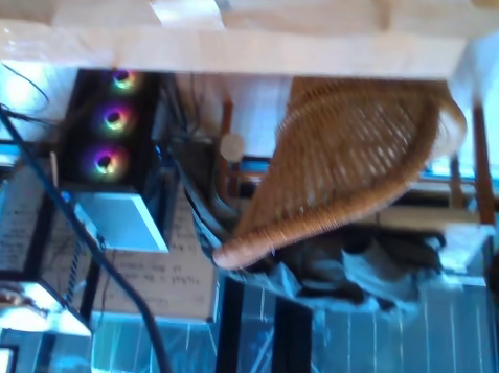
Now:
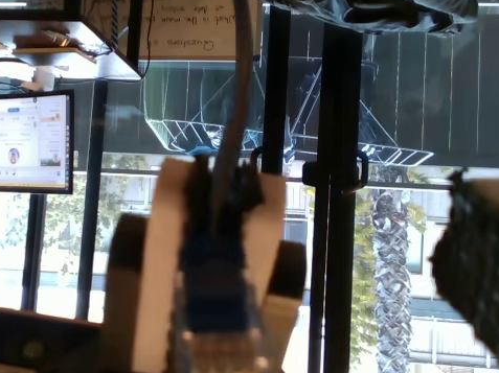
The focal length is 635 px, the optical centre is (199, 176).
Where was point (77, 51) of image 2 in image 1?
[29, 307]
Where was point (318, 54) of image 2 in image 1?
[271, 315]
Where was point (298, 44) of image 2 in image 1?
[252, 303]
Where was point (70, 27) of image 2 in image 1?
[25, 287]
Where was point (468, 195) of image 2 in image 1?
moved
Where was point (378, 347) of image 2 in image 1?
out of view
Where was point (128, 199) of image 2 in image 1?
out of view
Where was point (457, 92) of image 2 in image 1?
[407, 364]
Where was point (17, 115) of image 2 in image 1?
out of view
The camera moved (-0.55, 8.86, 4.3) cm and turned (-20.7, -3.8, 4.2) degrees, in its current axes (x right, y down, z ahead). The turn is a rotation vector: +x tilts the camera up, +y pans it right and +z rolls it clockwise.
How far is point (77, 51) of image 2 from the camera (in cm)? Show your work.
Same point in image 1: (29, 307)
Lens distortion: small
With the camera's turn undone = (29, 307) rotated by (20.7, 3.8, -4.2) degrees = (77, 85)
Shift in y = 85 − 51 = 34 px
Pixels from centre = 85 − 176 = -91 px
Depth = (focal length × move down − pixels from centre × move ahead) ÷ shift = (635 × 8.86 − (-91) × 4.3) ÷ 34 = (5626.1 − (-391.3)) ÷ 34 = 6017.4 ÷ 34 = 177.0 cm
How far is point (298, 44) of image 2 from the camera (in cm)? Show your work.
Same point in image 1: (252, 303)
Lens distortion: small
With the camera's turn undone = (252, 303) rotated by (20.7, 3.8, -4.2) degrees = (295, 65)
Shift in y = 65 − 44 = 21 px
Pixels from centre = 65 − 176 = -111 px
Depth = (focal length × move down − pixels from centre × move ahead) ÷ shift = (635 × 8.86 − (-111) × 4.3) ÷ 21 = (5626.1 − (-477.3)) ÷ 21 = 6103.4 ÷ 21 = 290.6 cm
